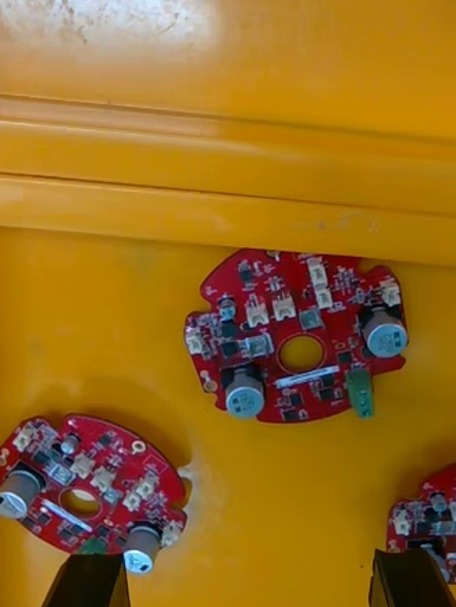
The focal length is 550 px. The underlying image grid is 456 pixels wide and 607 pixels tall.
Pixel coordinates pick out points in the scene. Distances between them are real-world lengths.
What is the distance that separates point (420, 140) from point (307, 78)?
0.05 meters

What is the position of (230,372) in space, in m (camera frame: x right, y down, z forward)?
(0.001, 0.030, 0.233)

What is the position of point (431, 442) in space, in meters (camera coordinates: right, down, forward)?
(0.097, 0.066, 0.254)

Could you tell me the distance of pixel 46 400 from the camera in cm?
25.5

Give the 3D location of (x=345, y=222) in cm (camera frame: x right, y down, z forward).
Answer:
(3.4, -2.3, 15.7)

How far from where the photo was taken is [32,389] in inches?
9.98

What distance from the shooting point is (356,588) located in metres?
0.29

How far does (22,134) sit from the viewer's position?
0.503 feet

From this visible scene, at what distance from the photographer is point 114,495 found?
0.839 ft

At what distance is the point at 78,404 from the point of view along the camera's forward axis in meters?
0.26

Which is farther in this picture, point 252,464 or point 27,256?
point 252,464

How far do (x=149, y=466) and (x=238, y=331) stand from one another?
7.5 centimetres

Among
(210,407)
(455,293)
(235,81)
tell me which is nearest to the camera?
(235,81)

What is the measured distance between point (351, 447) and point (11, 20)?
0.23 metres

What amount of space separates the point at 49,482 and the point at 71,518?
0.02 meters

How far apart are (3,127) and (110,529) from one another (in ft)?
0.64

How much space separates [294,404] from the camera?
0.803ft

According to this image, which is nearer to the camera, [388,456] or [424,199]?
[424,199]

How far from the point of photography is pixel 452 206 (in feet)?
0.51

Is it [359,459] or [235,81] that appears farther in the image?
[359,459]

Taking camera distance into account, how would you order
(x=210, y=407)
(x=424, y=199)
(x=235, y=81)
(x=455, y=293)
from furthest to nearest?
(x=210, y=407) > (x=455, y=293) > (x=235, y=81) > (x=424, y=199)

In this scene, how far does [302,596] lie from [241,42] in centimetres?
27.2

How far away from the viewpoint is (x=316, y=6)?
197 mm
